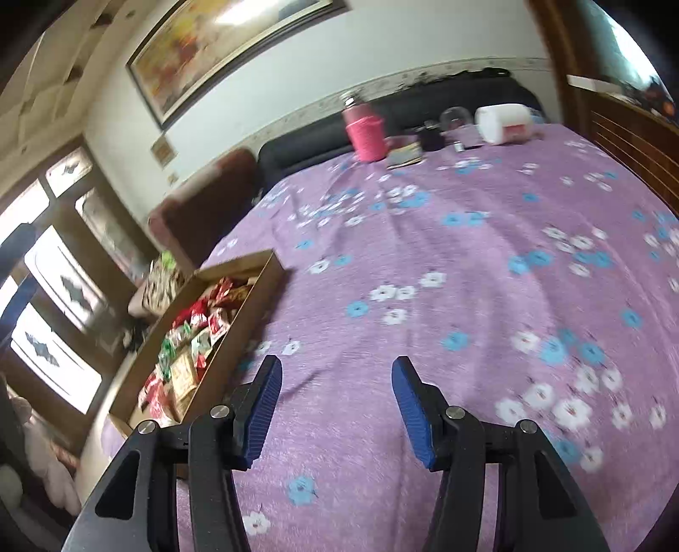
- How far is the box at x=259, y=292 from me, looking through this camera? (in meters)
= 0.307
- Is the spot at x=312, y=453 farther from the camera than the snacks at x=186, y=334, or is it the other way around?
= snacks at x=186, y=334
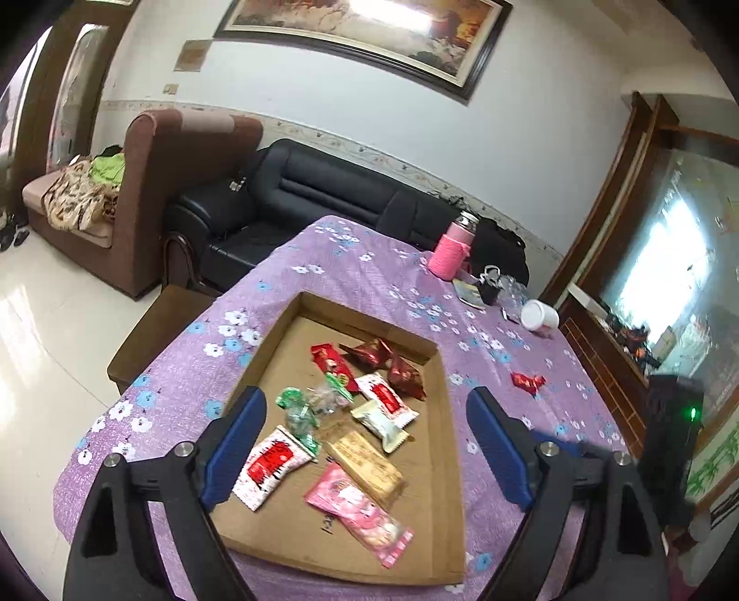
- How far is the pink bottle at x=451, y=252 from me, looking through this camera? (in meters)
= 0.702
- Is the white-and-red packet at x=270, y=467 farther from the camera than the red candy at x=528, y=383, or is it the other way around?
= red candy
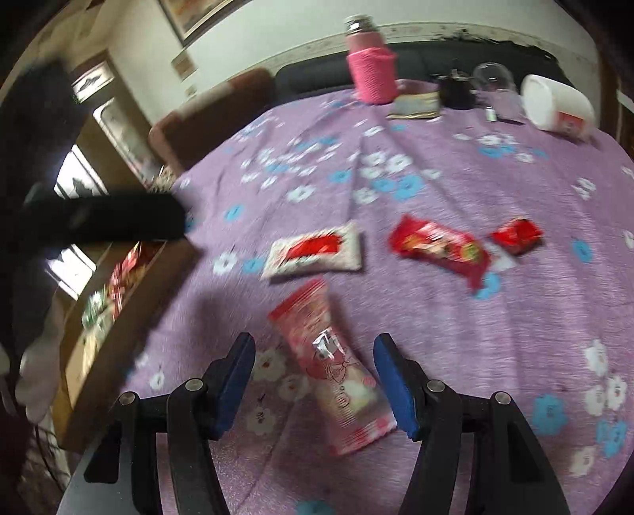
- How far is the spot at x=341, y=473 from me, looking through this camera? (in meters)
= 0.085
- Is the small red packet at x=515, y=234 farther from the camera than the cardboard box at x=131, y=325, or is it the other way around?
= cardboard box
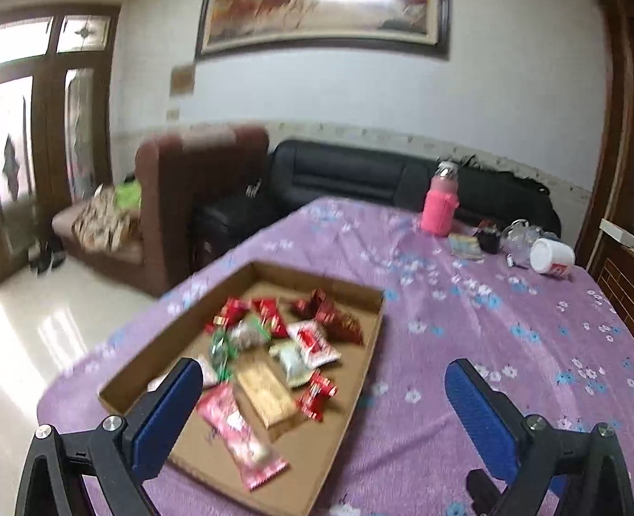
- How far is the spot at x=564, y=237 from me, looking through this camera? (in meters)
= 1.465
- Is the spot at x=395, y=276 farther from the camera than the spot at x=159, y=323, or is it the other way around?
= spot at x=395, y=276
